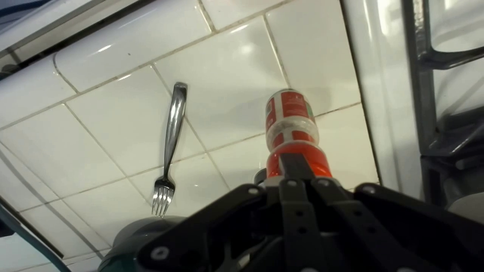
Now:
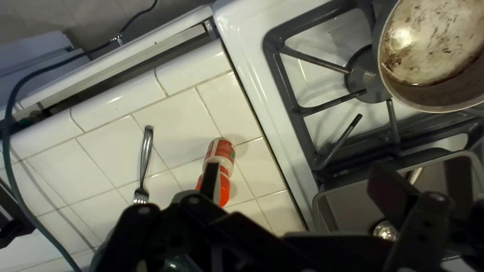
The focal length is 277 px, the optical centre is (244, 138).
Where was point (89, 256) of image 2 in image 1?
[93, 261]
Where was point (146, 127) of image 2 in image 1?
[177, 85]
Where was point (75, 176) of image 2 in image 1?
[67, 158]
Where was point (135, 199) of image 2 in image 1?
[155, 192]
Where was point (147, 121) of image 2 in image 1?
[177, 74]
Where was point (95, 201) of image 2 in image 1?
[98, 193]
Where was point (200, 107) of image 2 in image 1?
[268, 51]
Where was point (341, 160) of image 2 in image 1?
[471, 141]
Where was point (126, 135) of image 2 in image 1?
[144, 97]
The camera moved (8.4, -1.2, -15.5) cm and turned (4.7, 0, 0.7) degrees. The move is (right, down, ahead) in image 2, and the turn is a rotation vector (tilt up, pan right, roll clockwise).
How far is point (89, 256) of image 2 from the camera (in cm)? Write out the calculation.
Same point in image 1: (93, 261)
Lens distortion: small
Without the rotation = (93, 261) rotated by (-4.7, 0, -0.7) degrees = (88, 291)
Disparity in y = 291 - 256 = 35 px
Pixels from centre = 291 - 138 = 153 px
Depth = (focal length * move down - pixels from centre * move ahead) / disparity = (277 * (-1.2) - 153 * (-15.5)) / 35 = (-332.4 - (-2371.5)) / 35 = 2039.1 / 35 = 58.3 cm
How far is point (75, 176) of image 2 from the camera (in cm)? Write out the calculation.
Same point in image 1: (67, 158)
Lens distortion: small
Without the rotation = (67, 158) rotated by (-4.7, 0, -0.7) degrees = (66, 183)
Disparity in x = 66 - 75 = -9 px, too small to triangulate
Depth by eye: about 48.9 cm
